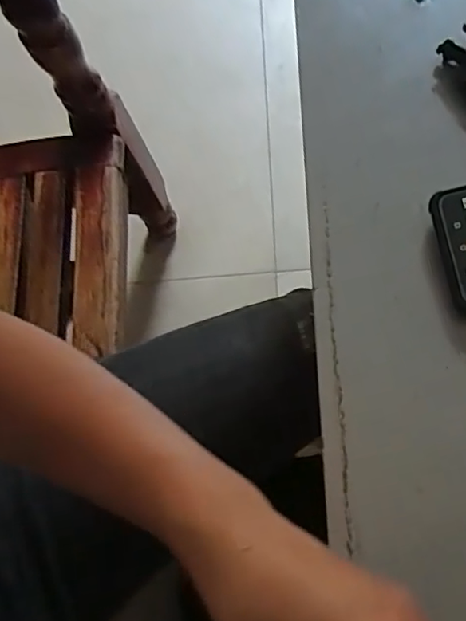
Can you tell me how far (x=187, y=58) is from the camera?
138.0 cm

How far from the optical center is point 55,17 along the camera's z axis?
0.627 meters

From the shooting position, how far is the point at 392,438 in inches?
11.65

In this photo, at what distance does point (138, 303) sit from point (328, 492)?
2.551 ft

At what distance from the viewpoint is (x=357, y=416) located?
0.305 m

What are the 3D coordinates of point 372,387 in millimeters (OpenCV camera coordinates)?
(80, 44, 309)

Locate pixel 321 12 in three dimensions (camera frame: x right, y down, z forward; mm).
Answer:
(70, -223, 435)

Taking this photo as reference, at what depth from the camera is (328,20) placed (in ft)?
1.418

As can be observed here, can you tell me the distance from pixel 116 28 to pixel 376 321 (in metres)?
1.258

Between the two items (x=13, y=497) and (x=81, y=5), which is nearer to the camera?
(x=13, y=497)

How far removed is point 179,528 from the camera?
0.762ft

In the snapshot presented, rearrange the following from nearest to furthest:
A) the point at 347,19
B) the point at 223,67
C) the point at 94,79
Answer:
1. the point at 347,19
2. the point at 94,79
3. the point at 223,67

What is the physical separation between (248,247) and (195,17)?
26.11 inches

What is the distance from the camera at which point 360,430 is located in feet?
0.989

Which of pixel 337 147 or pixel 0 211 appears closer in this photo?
pixel 337 147

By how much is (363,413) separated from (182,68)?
123.9 centimetres

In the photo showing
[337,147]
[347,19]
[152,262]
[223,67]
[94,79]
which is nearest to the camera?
[337,147]

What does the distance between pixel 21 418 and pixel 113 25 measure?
1.277 m

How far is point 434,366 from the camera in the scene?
30.7cm

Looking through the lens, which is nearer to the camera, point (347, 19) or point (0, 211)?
point (347, 19)

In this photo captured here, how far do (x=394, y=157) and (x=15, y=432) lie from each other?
27.4 cm

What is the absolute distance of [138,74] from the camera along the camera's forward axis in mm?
1366

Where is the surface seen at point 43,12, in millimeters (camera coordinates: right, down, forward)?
(-169, -283, 619)
